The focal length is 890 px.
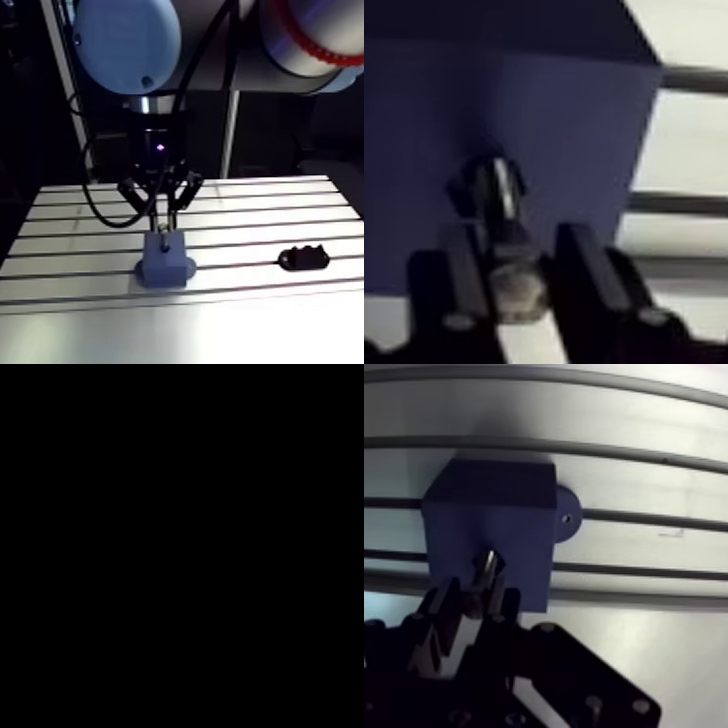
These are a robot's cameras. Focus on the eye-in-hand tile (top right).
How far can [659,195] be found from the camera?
0.33m

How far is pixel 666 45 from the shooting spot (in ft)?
0.93

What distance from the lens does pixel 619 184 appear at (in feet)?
0.73

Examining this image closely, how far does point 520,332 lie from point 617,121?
0.474 feet

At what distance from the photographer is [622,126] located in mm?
214

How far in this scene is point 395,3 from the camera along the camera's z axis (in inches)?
8.27

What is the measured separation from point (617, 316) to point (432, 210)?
3.33 inches

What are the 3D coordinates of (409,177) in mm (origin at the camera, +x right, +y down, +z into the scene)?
(-33, -1, 212)

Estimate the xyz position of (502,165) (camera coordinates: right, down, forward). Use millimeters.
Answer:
(-10, -4, 208)

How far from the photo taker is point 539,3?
226mm

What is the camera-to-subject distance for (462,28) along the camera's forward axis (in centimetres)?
20.4

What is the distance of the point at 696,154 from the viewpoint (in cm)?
31.0

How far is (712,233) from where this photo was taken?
33.3 centimetres

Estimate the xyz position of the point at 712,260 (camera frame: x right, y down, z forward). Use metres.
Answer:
(0.065, 0.030, 0.342)

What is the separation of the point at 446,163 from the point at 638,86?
49mm
